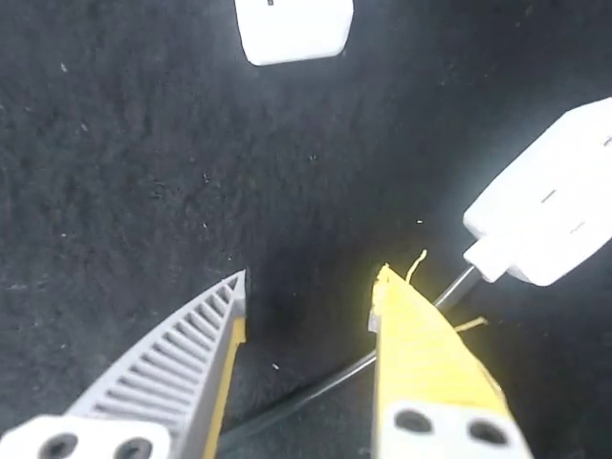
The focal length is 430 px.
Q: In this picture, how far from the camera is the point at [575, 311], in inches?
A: 5.6 in
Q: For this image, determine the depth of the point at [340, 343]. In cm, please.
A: 13.7 cm
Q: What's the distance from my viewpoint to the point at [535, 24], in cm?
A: 14.2 cm
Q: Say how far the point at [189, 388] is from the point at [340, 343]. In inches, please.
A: 2.5 in
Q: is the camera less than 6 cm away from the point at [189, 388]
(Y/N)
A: N
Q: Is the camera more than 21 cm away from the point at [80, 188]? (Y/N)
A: N
